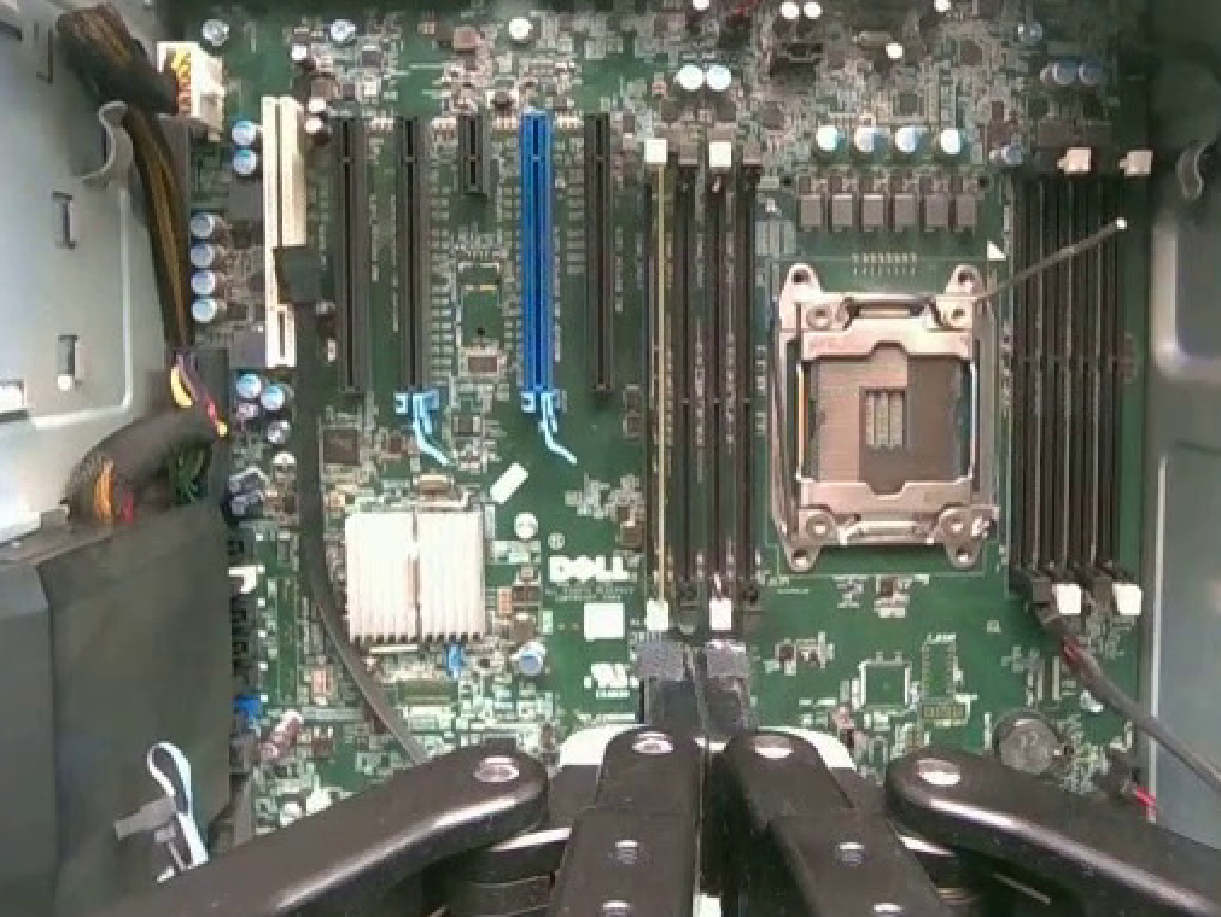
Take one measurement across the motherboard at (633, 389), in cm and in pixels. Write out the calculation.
Actual size ≈ 30.4 cm
Endpoints: (237, 408), (1136, 365)
Apparent size = √((1136 − 237)² + (408 − 365)²) = 900 px
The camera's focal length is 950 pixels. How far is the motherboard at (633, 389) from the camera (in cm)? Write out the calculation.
Distance = focal length × actual size ÷ apparent size = 950 × 30.4 ÷ 900 = 32.1 cm
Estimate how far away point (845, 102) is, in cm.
32.0
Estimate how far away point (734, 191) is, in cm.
31.7
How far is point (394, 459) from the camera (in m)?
0.32
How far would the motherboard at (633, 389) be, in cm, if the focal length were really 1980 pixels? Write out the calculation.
Distance = focal length × actual size ÷ apparent size = 1980 × 30.4 ÷ 900 = 66.9 cm
